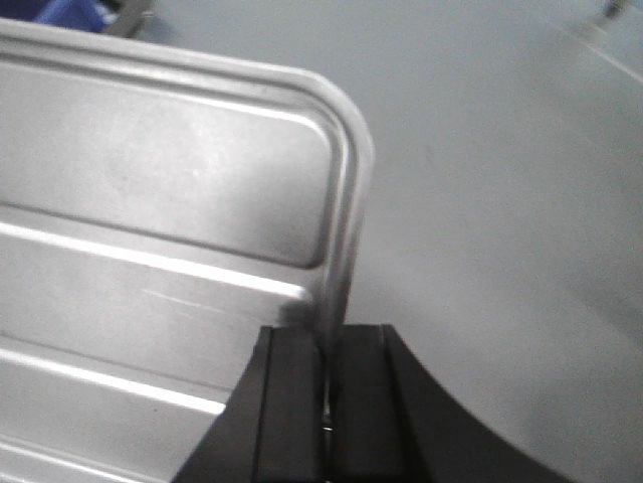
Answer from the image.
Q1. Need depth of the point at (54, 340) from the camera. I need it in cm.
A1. 14.2

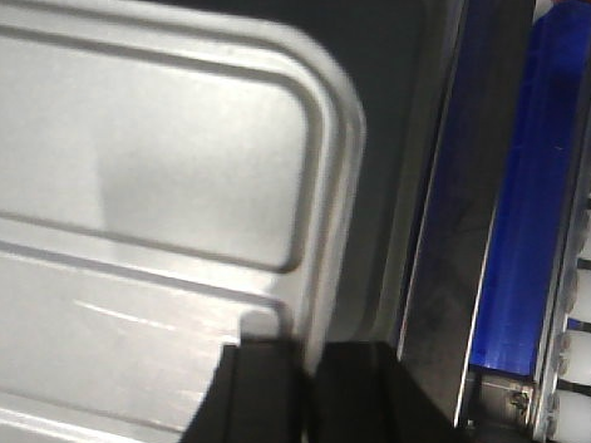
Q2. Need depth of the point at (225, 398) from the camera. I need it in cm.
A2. 9.5

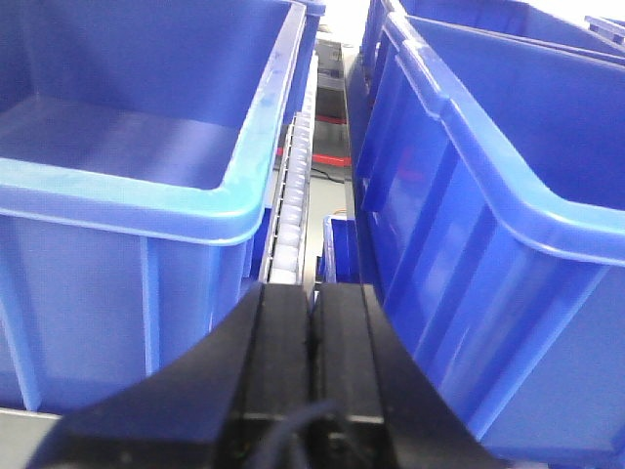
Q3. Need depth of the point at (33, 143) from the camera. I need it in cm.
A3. 52.4

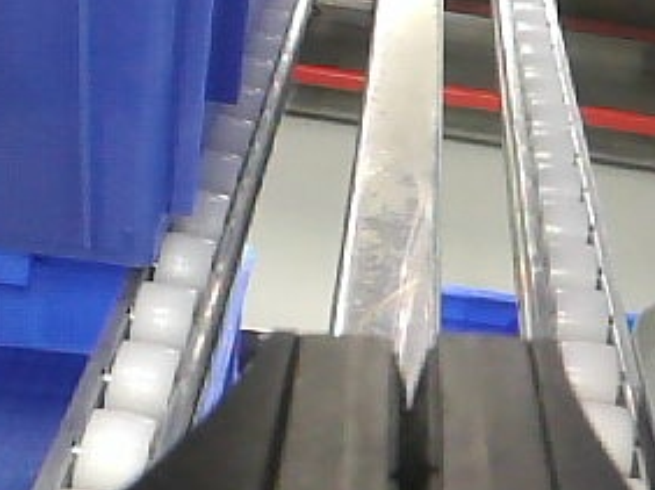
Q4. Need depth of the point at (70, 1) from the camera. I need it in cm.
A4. 38.9

